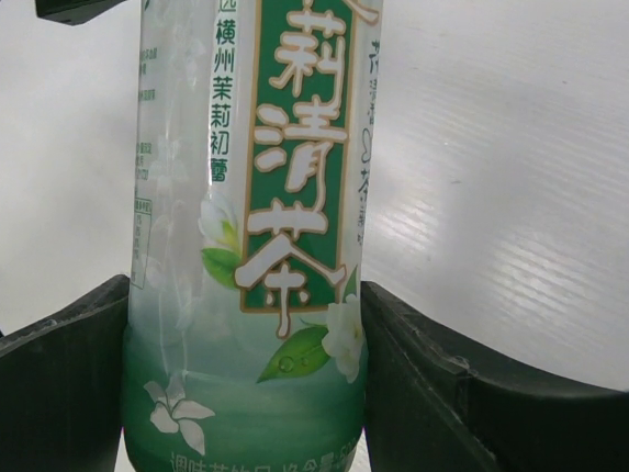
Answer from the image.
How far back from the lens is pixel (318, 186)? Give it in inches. 3.9 in, roughly.
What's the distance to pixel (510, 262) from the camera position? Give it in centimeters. Looks like 26.2 cm.
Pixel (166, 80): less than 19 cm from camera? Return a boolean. True
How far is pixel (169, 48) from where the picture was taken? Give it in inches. I'd estimate 3.7 in.
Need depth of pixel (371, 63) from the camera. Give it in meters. Roughly 0.101 m from the viewpoint.
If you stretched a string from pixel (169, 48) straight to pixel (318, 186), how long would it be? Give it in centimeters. ~4.2 cm
